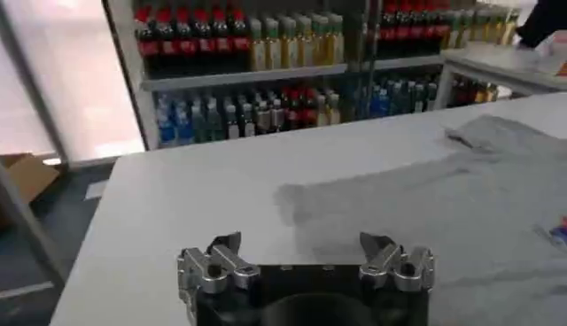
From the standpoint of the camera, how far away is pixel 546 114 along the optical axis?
2.096 feet

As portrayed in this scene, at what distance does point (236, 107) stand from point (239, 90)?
0.473 ft

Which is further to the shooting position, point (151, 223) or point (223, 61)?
point (223, 61)

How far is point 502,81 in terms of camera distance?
104.3cm

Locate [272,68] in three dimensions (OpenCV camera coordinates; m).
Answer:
(-0.052, -0.425, 1.266)

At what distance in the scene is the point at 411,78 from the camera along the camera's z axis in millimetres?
1599

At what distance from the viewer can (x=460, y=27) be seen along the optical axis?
56.06 inches

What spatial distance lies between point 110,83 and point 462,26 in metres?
1.913

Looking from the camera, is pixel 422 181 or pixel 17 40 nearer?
pixel 422 181

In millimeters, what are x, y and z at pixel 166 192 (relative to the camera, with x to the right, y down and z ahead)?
(-167, 37, 416)

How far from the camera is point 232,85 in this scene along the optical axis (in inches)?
56.75

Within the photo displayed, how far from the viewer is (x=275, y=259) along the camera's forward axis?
1.024 feet

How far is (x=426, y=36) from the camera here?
1.404 meters

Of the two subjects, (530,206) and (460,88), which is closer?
(530,206)

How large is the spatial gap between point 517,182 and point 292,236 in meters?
0.345

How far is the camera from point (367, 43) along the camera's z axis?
122.9 cm

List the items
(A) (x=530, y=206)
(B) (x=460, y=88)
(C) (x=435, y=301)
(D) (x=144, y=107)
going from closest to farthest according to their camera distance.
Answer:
(C) (x=435, y=301) < (A) (x=530, y=206) < (D) (x=144, y=107) < (B) (x=460, y=88)

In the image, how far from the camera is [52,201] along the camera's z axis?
1.638 m

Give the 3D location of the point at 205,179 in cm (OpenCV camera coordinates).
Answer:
(-11.9, 1.9, 44.3)

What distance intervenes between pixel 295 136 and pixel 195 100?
0.955 meters

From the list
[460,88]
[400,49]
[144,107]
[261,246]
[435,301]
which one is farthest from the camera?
[460,88]

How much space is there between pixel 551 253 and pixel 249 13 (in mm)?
1438

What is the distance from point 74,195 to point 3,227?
33.0cm
